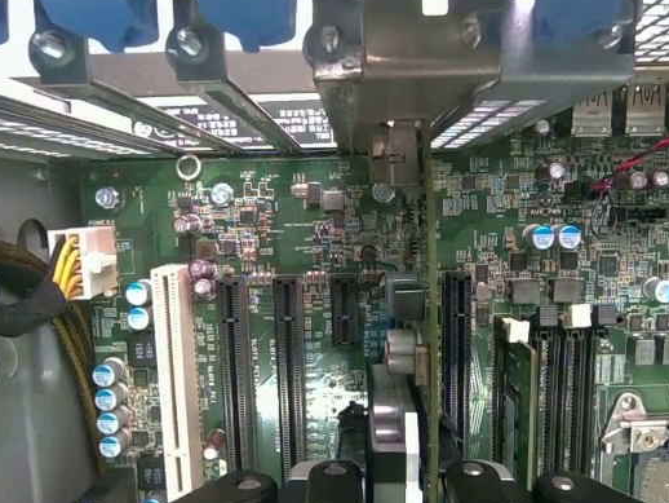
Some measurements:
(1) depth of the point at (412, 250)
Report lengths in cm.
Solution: around 18.2 centimetres
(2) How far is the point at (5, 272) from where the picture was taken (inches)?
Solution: around 5.8 inches
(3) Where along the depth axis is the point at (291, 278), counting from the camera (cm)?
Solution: around 18.5 centimetres
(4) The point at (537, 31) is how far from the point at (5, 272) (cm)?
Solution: around 14.9 centimetres
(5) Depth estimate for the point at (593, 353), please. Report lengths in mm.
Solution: around 181 millimetres
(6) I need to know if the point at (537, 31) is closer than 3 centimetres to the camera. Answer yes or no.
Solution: no
